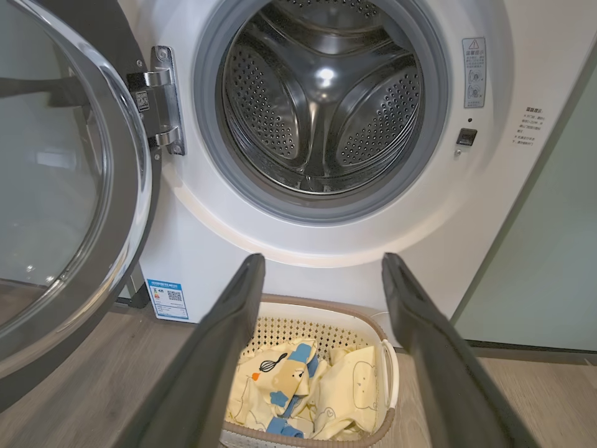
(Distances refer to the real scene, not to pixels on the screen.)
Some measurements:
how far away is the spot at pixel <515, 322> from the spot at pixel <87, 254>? Approximately 0.695 m
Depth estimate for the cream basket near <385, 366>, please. Approximately 0.481 m
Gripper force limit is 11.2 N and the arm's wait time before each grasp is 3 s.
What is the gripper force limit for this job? 11.2 N
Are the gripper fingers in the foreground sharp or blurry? Somewhat blurry
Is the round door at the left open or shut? The round door is open.
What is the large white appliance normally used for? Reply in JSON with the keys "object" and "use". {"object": "washing machine", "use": "washing clothes"}
